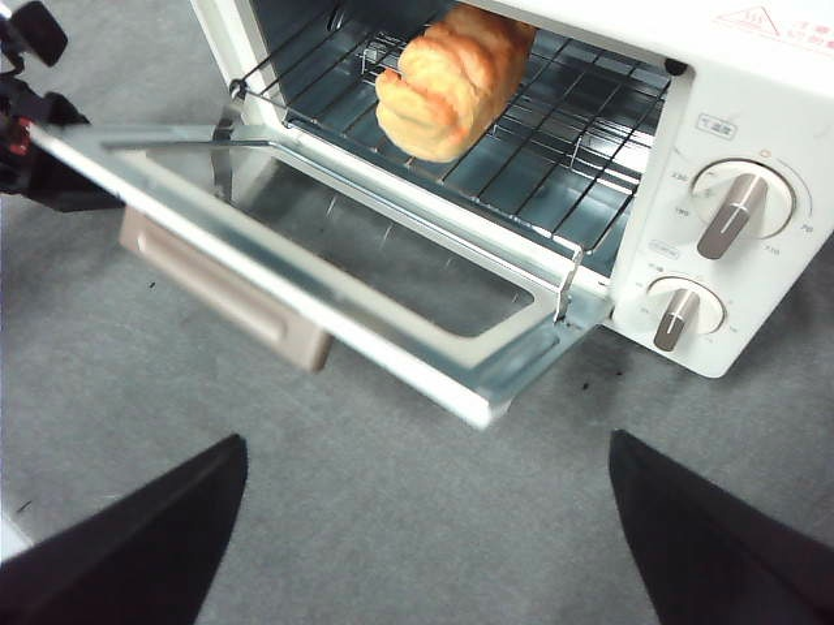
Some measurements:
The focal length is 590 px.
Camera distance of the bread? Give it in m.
Approximately 0.311 meters.

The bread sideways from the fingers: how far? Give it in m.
My estimate is 0.012 meters right.

